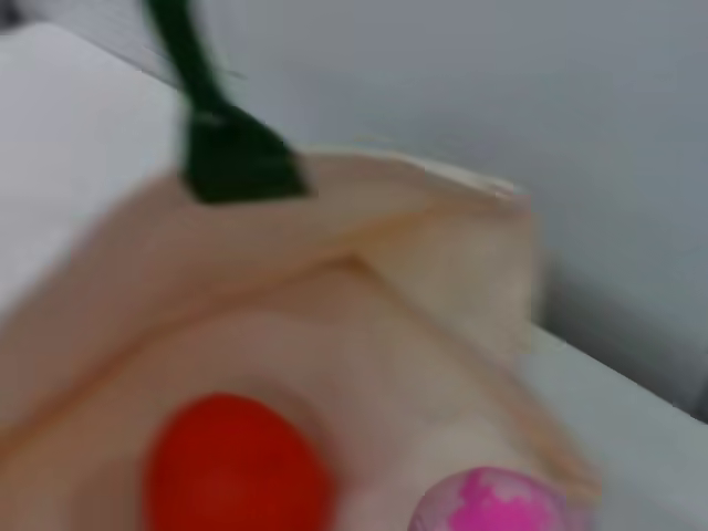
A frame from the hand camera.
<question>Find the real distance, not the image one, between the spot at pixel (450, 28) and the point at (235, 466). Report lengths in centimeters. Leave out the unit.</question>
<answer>24.6</answer>
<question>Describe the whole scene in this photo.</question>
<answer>A pale pinkish-beige container or bag with soft-looking sides sits on a white surface, with a rounded red object and a mottled pink object inside it. A dark green strip with a wider end reaches in from the top, over the far edge of the container. The background is plain grey, and much of the picture is blurry.</answer>
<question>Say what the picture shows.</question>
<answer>It shows a blurry close view of a pale beige container or bag holding a red rounded object and a pink mottled one, with a dark green piece reaching in from above.</answer>
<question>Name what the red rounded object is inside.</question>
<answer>A pale beige container or bag</answer>
